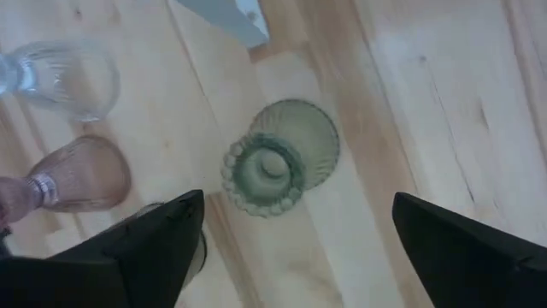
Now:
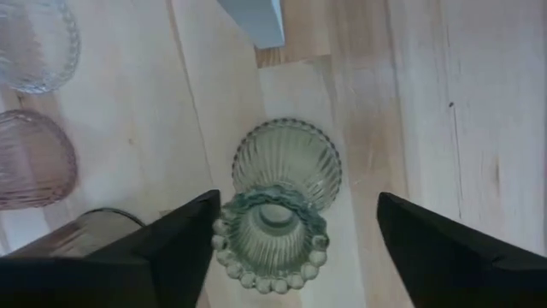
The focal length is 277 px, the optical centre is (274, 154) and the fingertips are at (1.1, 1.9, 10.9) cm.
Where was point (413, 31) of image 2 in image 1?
[375, 5]
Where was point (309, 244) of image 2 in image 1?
[291, 184]
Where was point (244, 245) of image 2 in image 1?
[249, 187]
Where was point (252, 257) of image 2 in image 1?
[256, 195]
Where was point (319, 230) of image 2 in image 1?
[299, 173]
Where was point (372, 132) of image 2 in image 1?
[357, 97]
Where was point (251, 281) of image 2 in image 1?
[256, 211]
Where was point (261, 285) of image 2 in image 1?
[264, 212]
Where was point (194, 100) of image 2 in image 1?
[208, 101]
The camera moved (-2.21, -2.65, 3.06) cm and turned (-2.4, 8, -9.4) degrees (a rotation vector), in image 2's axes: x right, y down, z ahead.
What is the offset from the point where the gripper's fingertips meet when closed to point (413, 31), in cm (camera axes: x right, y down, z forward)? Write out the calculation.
Same point in image 1: (375, 5)
Lens distortion: small
With the camera's turn undone = (375, 5) rotated by (2.4, -8, 9.4) degrees = (358, 12)
Disparity in x = 358 - 413 = -55 px
Pixels from centre = 358 - 274 = 84 px
Depth = (focal length * move right - pixels from centre * move ahead) / disparity = (277 * (-2.21) - 84 * 3.06) / (-55) = (-612.17 - 257.04) / (-55) = -869.21 / (-55) = 15.8 cm
Right of the camera = (x - centre x) * depth / focal length = (413 - 274) * 15.8 / 277 = 7.9 cm
Down from the camera = (y - centre y) * depth / focal length = (31 - 154) * 15.8 / 277 = -7.0 cm
Offset = (right, down, depth) - fingertips = (7.9, -7.0, 15.8) - (1.1, 1.9, 10.9) = (6.8, -8.9, 4.9) cm
Between the fingers? no
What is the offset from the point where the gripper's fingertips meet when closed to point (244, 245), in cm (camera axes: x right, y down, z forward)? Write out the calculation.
Same point in image 1: (249, 187)
Lens distortion: small
With the camera's turn undone = (249, 187) rotated by (2.4, -8, 9.4) degrees = (205, 168)
Disparity in y = 168 - 245 = -77 px
Pixels from centre = 168 - 154 = 14 px
Depth = (focal length * move down - pixels from centre * move ahead) / disparity = (277 * (-2.65) - 14 * 3.06) / (-77) = (-734.05 - 42.84) / (-77) = -776.89 / (-77) = 10.1 cm
Right of the camera = (x - centre x) * depth / focal length = (244 - 274) * 10.1 / 277 = -1.1 cm
Down from the camera = (y - centre y) * depth / focal length = (245 - 154) * 10.1 / 277 = 3.3 cm
Offset = (right, down, depth) - fingertips = (-1.1, 3.3, 10.1) - (1.1, 1.9, 10.9) = (-2.2, 1.4, -0.8) cm
Between the fingers? maybe
